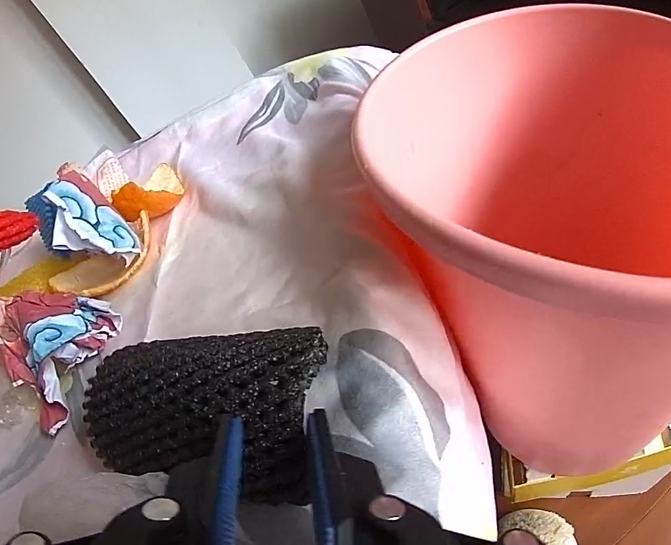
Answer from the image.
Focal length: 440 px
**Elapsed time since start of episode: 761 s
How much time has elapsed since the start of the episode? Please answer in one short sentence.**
The elapsed time is 761 seconds.

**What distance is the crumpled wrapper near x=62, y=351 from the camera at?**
Roughly 19.0 cm from the viewpoint.

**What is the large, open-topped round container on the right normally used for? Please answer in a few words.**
Holding or carrying things

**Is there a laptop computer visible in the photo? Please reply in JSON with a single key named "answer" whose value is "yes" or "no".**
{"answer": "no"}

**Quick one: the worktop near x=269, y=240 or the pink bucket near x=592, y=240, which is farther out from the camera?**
My answer is the pink bucket.

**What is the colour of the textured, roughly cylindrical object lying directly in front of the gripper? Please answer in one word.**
Black

